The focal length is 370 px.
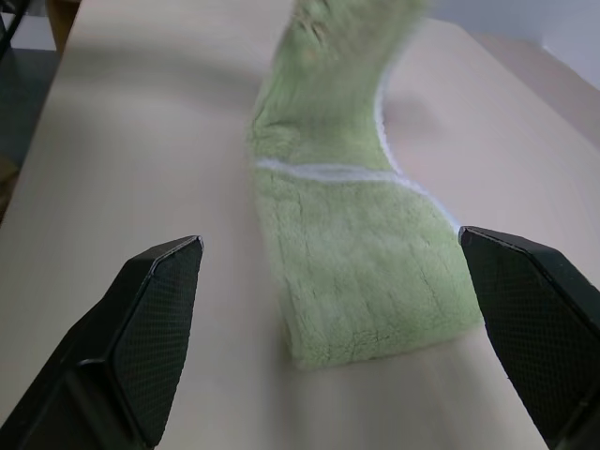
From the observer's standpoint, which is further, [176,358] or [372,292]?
[372,292]

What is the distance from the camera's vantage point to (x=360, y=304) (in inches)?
7.53

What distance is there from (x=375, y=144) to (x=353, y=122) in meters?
0.025

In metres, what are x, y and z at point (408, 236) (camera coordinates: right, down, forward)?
(0.070, 0.007, 0.229)

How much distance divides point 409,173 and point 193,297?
0.241m

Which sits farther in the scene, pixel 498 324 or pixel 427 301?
pixel 427 301

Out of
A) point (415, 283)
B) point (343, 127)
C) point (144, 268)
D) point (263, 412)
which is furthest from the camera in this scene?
point (343, 127)

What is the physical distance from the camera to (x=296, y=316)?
0.183 meters

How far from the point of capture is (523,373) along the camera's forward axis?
0.074 m

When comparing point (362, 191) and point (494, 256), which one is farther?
point (362, 191)

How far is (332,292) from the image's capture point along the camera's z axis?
193 mm

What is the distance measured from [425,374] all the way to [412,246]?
0.077 metres

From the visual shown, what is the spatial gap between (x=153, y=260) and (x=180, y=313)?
17mm

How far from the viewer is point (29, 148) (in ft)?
0.802

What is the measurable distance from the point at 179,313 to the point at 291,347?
0.102 metres

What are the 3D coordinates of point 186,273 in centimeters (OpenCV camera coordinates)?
(-2.6, 1.2, 8.9)

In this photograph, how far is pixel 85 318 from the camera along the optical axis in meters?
0.062

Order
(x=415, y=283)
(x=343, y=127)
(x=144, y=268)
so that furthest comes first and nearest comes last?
(x=343, y=127), (x=415, y=283), (x=144, y=268)

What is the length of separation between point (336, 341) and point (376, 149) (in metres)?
0.170

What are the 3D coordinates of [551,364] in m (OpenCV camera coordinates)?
(0.046, 0.025, 0.066)

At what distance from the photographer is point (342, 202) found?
23.5 centimetres

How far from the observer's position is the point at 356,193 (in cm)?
24.5

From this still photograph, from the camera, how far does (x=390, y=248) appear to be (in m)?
0.218
